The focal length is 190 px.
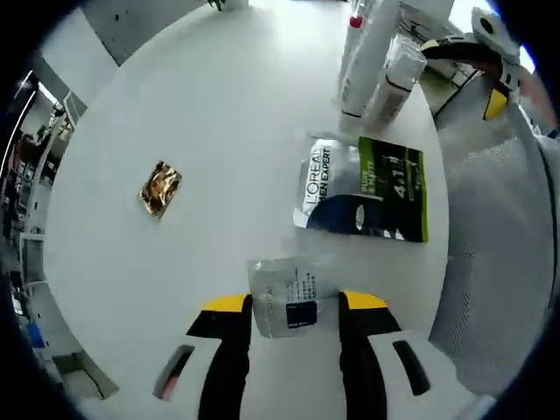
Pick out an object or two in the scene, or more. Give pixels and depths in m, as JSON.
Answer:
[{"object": "green sachet", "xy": [367, 188], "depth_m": 0.180}, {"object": "tabletop", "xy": [219, 114], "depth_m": 0.225}]

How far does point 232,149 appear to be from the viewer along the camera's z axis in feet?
0.681

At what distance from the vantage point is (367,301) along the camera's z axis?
0.271 ft

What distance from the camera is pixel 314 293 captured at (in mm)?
122

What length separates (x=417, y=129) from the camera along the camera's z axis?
0.660ft

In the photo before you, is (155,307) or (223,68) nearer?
(155,307)

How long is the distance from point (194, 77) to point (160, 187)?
23.7cm

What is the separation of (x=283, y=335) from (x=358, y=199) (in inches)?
5.66

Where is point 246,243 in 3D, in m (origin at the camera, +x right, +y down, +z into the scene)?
(-0.037, 0.034, 0.180)

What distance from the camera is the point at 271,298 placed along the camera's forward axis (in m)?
0.121

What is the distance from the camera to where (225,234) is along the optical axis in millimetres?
183

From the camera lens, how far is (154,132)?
0.231m

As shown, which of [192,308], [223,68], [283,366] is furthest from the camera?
[223,68]

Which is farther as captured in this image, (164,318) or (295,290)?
(164,318)

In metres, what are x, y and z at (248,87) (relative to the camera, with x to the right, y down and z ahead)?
(-0.053, -0.186, 0.235)

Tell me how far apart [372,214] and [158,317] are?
0.278 metres

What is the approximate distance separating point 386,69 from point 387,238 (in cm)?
16.9

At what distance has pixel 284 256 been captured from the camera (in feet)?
0.571
